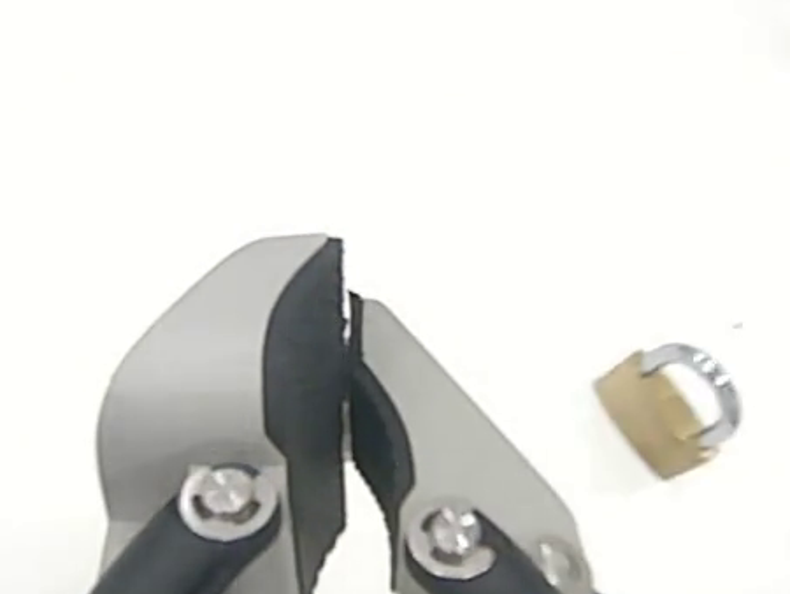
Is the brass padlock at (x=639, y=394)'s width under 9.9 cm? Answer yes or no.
Yes
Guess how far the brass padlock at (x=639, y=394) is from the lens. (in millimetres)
Somewhere near 297 mm.
